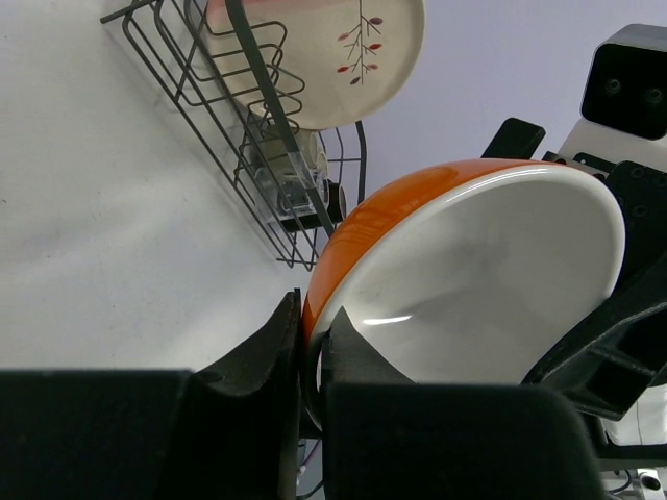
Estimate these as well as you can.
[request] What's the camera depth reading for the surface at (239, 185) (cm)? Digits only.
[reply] 46.6
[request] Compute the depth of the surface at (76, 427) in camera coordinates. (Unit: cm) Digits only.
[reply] 3.1
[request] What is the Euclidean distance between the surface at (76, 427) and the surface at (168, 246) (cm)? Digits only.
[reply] 32.9
